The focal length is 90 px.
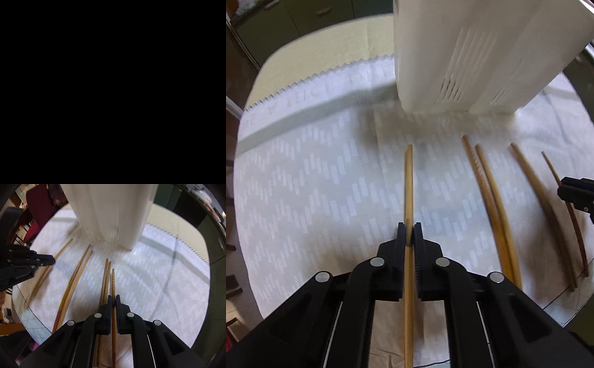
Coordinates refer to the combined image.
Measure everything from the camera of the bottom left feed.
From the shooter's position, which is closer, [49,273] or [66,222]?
[49,273]

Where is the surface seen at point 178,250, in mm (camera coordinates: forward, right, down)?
(158, 162, -66)

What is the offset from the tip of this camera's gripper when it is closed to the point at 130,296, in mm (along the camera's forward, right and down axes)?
(14, 30, -5)

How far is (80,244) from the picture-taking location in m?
0.18

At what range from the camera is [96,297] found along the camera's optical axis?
0.481ft

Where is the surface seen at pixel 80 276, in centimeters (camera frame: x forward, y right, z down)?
(15.7, -6.1, -0.1)

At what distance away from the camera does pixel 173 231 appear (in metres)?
0.17

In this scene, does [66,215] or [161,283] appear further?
[66,215]

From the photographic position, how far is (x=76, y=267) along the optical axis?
0.533 ft

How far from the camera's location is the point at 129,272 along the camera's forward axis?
0.503 ft

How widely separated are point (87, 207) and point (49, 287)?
0.574 ft

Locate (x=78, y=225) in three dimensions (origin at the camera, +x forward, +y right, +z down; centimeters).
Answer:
(19.3, -9.1, -13.9)

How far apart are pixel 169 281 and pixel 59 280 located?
0.22 meters

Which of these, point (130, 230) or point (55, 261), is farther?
point (55, 261)

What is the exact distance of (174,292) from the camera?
0.451 feet

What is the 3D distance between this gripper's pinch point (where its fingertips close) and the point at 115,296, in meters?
0.02

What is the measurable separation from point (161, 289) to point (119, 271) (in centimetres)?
8.5

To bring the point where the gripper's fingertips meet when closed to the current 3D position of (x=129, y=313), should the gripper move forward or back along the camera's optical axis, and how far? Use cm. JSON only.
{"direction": "back", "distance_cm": 5.1}

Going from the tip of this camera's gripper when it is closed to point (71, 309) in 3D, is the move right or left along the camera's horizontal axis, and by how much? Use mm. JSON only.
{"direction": "left", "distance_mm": 78}

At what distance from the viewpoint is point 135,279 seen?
5.89 inches

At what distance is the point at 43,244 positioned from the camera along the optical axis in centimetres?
19.1

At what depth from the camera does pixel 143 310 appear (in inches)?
5.34

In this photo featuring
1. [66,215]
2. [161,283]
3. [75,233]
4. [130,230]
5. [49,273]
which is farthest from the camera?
[66,215]

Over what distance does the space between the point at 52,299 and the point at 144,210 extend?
218 millimetres

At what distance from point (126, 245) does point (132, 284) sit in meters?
0.07

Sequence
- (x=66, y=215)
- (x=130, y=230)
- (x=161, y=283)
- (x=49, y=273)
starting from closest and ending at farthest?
(x=130, y=230)
(x=161, y=283)
(x=49, y=273)
(x=66, y=215)

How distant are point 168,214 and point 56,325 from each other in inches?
17.63
